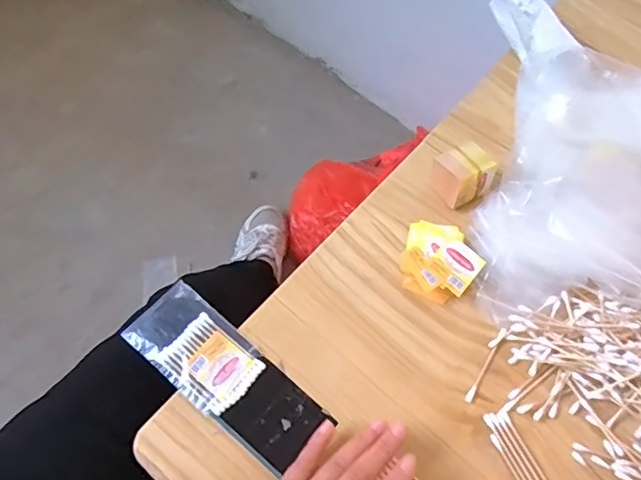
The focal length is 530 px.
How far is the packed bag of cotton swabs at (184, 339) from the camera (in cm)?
43.5
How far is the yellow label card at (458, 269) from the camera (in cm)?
46.4
